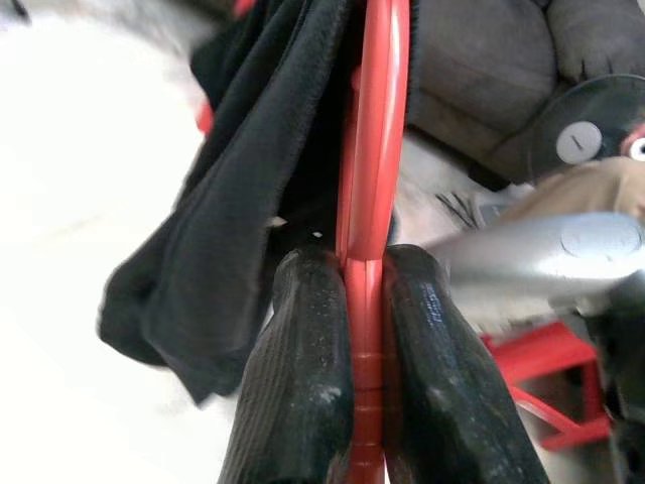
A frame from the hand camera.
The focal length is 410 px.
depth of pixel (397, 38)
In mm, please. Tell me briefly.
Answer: From the viewpoint of this photo, pixel (397, 38) is 71 millimeters away.
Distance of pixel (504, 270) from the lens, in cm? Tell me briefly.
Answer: In this image, the depth of pixel (504, 270) is roughly 32.5 centimeters.
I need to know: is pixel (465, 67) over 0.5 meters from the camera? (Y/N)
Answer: Y.
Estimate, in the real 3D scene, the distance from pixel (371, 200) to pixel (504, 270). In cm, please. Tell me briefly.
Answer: The 3D distance between pixel (371, 200) and pixel (504, 270) comes to 28.3 centimeters.
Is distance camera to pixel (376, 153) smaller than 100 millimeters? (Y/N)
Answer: Y.
